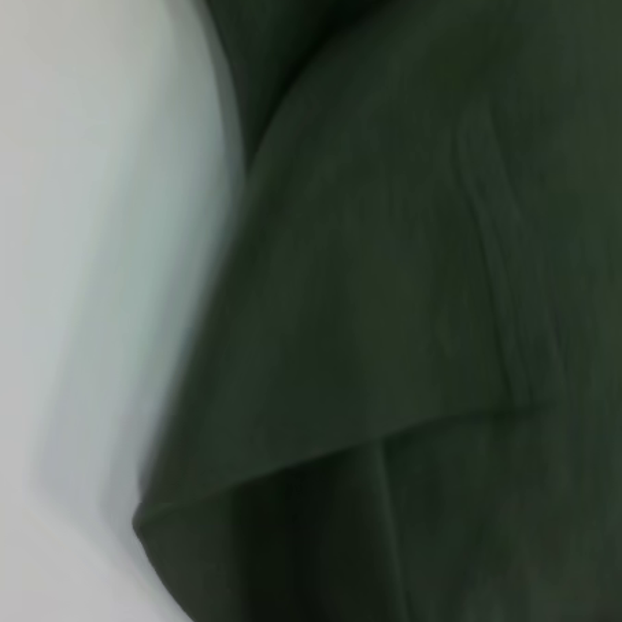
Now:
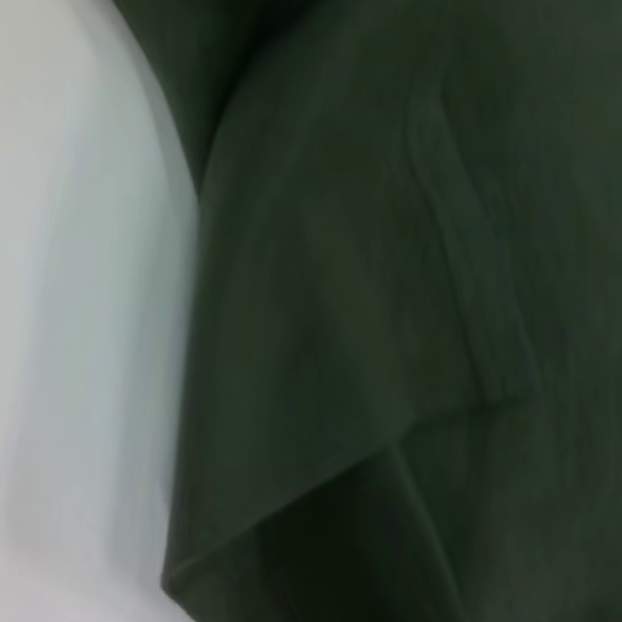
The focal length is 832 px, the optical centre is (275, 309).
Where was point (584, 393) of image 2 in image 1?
[603, 412]
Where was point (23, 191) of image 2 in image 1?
[87, 143]
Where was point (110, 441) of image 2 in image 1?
[147, 401]
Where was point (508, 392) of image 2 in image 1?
[533, 401]
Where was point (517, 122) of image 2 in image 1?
[559, 141]
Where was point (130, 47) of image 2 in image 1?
[201, 18]
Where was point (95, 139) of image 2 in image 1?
[159, 102]
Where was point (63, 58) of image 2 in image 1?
[137, 20]
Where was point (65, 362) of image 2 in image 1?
[111, 317]
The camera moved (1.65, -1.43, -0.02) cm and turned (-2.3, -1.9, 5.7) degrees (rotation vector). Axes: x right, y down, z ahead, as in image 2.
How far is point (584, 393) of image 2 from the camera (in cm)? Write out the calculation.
In image 1: (603, 412)
Lens distortion: small
With the camera's turn undone = (603, 412) rotated by (2.3, 1.9, -5.7) degrees = (641, 345)
Shift in x = 641 - 584 = 57 px
Pixels from centre = 641 - 275 = 366 px
Depth = (focal length × move right - pixels from centre × move ahead) / shift = (832 × 1.65 - 366 × (-0.02)) / 57 = (1372.8 - (-7.32)) / 57 = 1380.12 / 57 = 24.2 cm
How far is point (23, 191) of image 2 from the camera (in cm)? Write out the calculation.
In image 1: (87, 143)
Lens distortion: small
With the camera's turn undone = (87, 143) rotated by (2.3, 1.9, -5.7) degrees = (97, 128)
Shift in x = 97 - 23 = 74 px
Pixels from centre = 97 - 275 = -178 px
Depth = (focal length × move right - pixels from centre × move ahead) / shift = (832 × 1.65 - (-178) × (-0.02)) / 74 = (1372.8 - 3.56) / 74 = 1369.24 / 74 = 18.5 cm
